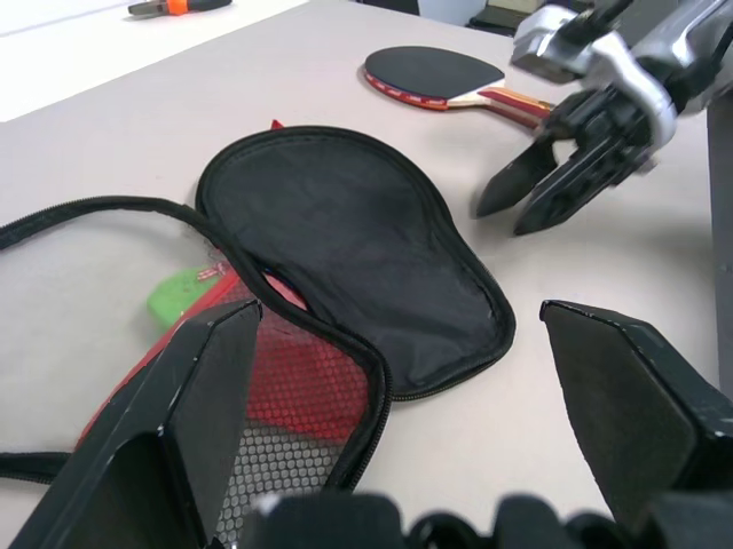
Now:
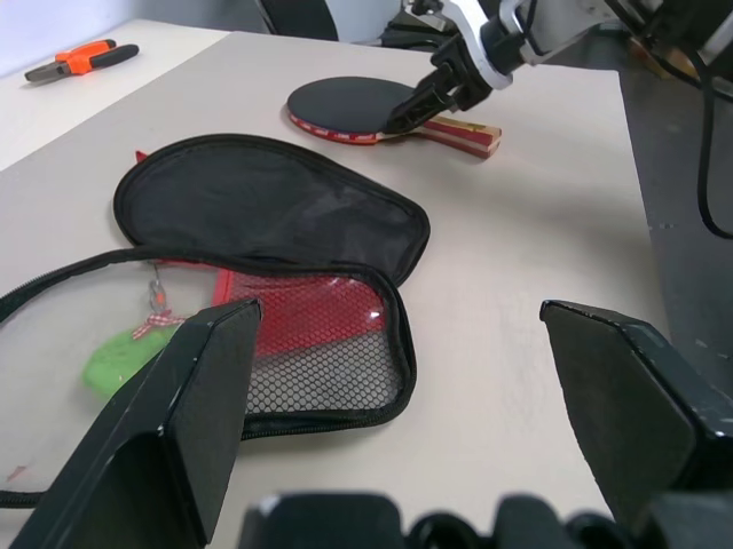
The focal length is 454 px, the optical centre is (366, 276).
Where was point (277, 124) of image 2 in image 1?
[353, 81]
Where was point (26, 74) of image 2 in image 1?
[130, 8]
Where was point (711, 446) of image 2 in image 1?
on the gripper
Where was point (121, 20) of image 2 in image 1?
out of view
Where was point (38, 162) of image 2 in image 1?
[131, 84]
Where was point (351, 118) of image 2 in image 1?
[424, 84]
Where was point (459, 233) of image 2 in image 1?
hidden
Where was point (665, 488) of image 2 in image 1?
on the gripper
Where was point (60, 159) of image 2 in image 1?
[150, 84]
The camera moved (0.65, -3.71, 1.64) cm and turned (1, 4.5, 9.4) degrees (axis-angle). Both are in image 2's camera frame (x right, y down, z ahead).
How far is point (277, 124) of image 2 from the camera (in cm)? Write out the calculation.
In image 1: (353, 81)
Lens distortion: small
Corrected for the turn = (353, 81) rotated by (-1, -4.5, -9.4) degrees = (286, 96)
Shift in y = 96 - 124 = -28 px
Pixels from centre = 96 - 276 = -180 px
Depth = (focal length * move down - pixels from centre * move ahead) / shift = (454 * (-3.71) - (-180) * 1.64) / (-28) = (-1684.34 - (-295.2)) / (-28) = -1389.14 / (-28) = 49.6 cm
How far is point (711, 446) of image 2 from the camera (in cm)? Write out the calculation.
In image 1: it moves with the camera, so can't triangulate
Estimated depth ≈ 5.8 cm
